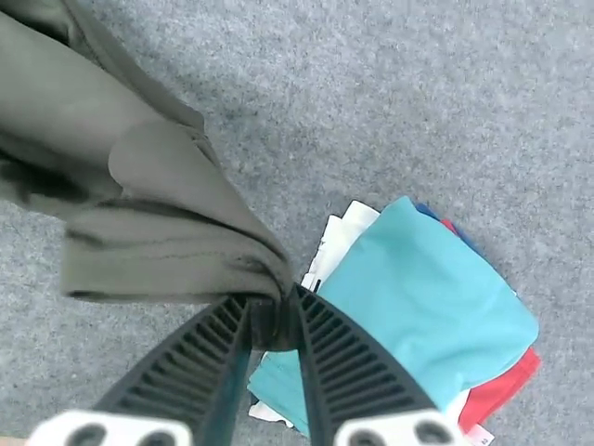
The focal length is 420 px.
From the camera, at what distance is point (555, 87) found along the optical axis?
40.4cm

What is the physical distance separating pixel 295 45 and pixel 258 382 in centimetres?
24.6

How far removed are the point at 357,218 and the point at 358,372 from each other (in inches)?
8.83

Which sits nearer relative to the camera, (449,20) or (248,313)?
(248,313)

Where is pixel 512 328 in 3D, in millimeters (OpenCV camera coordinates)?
(151, 75, 291)

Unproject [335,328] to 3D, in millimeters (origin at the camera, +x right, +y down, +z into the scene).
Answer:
(11, 29, 112)

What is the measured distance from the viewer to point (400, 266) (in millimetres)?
288

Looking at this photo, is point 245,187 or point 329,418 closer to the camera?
point 329,418

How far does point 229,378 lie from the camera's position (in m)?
0.094

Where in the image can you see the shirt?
(140, 205)

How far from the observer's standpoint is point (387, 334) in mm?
284

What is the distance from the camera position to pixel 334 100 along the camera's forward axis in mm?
334

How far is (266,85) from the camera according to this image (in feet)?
1.040

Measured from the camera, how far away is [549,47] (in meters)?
0.403

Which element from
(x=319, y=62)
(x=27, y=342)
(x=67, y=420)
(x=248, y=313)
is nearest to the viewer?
(x=67, y=420)

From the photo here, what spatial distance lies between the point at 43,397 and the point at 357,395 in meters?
0.261

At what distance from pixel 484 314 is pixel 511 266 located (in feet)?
0.382

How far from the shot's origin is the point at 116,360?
28.1 centimetres
